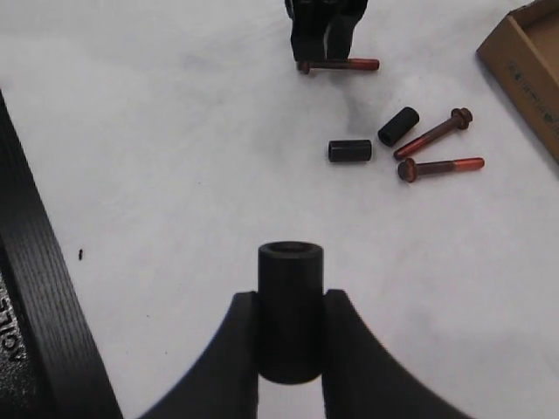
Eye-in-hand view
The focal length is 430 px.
[request] Let me know the depth of the surface at (11, 72).
[reply] Estimated at 14.8 inches.
[request] Let me know the depth of the surface at (360, 89).
[reply] Estimated at 15.2 inches.
[request] Let me know the depth of the surface at (313, 278).
[reply] Estimated at 4.2 inches.
[request] Let me know the depth of the surface at (277, 147).
[reply] Estimated at 14.5 inches.
[request] Let me know the depth of the surface at (102, 95).
[reply] Estimated at 14.7 inches.
